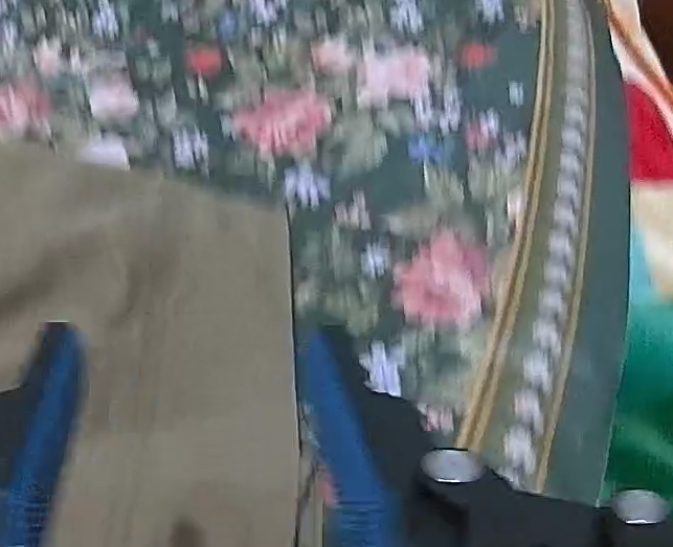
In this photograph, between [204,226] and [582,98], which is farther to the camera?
[582,98]

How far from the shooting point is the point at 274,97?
1.383ft

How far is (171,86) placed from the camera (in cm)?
40.4

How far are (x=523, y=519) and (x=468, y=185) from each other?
290 mm

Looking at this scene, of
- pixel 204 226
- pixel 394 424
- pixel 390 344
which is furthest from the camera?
pixel 204 226

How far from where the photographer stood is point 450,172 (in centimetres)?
35.7

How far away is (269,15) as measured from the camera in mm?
473

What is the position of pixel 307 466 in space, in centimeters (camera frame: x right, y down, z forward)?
(-0.9, 7.3, 23.6)

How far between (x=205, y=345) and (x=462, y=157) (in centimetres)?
18.2

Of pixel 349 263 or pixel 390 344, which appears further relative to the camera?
pixel 349 263

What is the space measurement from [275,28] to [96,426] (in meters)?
0.339

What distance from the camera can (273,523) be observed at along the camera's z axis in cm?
21.2

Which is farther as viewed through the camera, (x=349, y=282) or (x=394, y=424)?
(x=349, y=282)

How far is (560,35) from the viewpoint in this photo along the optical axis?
39.3 centimetres

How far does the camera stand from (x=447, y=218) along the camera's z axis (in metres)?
0.339

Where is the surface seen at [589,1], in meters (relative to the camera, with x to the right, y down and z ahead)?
(0.204, -0.196, 0.438)

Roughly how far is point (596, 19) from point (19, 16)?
1.610 ft

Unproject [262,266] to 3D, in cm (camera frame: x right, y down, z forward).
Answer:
(-3.7, -0.4, 31.9)

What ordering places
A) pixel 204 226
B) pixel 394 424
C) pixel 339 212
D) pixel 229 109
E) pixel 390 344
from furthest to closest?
pixel 229 109, pixel 339 212, pixel 204 226, pixel 390 344, pixel 394 424

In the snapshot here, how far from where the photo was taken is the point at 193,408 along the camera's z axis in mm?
244

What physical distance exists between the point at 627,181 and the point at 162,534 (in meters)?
0.286

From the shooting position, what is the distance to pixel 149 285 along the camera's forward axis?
0.286 metres

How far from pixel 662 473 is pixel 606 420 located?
3.5 cm
